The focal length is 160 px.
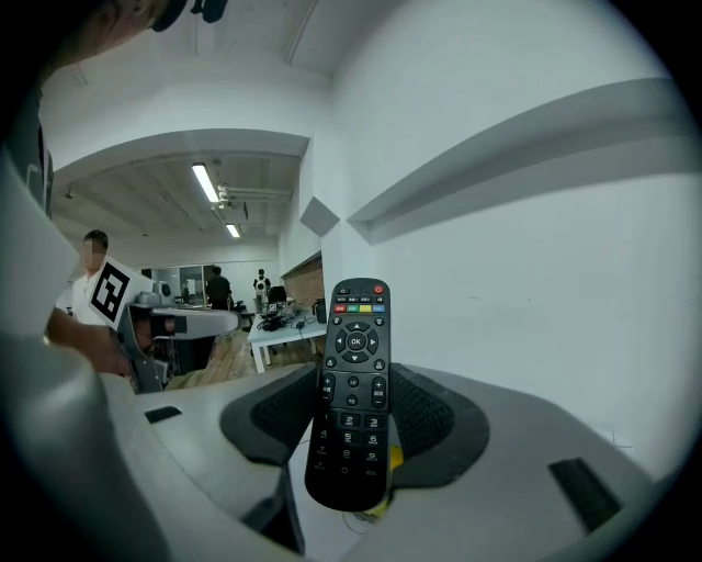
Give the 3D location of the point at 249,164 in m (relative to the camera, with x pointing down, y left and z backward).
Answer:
(-2.147, 1.875, -2.376)

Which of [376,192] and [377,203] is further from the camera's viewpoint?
[377,203]

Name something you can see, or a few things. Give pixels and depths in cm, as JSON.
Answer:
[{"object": "remote", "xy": [354, 384], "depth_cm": 9.5}]

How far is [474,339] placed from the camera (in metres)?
0.489

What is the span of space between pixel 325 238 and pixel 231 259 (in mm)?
5670

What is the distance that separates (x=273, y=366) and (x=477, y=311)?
259.9 cm

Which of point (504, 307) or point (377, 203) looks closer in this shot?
point (504, 307)

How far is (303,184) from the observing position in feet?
3.592

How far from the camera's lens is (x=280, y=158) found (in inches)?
87.58

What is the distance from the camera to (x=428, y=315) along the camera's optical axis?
0.671 m

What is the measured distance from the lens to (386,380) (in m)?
0.094

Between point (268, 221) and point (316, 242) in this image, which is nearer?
point (316, 242)

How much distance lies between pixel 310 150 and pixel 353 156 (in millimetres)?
343

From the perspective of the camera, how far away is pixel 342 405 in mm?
91

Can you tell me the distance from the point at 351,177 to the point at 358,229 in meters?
0.306

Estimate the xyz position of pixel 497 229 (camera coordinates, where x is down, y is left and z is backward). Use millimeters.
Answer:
(-158, -445, -401)

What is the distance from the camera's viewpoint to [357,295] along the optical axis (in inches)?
4.70

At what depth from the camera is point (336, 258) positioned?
1021 mm
